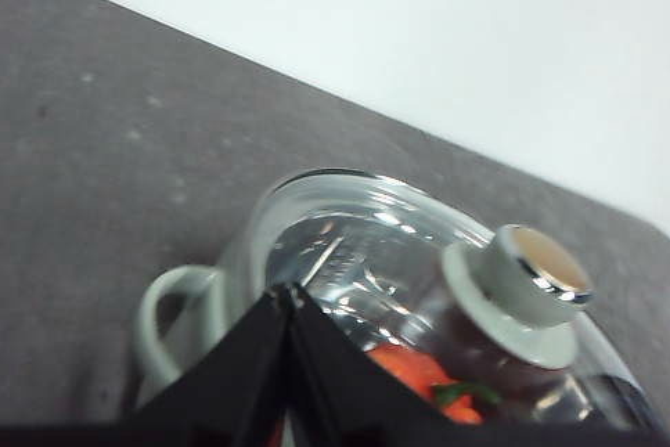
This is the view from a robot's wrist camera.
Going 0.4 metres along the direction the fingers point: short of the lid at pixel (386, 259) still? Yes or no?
no
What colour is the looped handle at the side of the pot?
Pale green
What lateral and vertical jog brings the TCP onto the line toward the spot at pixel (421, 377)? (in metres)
0.074 metres right and 0.151 metres down
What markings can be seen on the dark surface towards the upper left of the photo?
It has a few small, faint, pale spots.
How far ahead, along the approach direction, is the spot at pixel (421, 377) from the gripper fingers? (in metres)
0.169 metres
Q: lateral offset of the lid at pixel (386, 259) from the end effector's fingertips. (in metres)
0.061 metres right
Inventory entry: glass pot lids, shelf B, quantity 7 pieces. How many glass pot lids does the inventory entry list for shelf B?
7 pieces
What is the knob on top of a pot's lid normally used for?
Lifting the lid
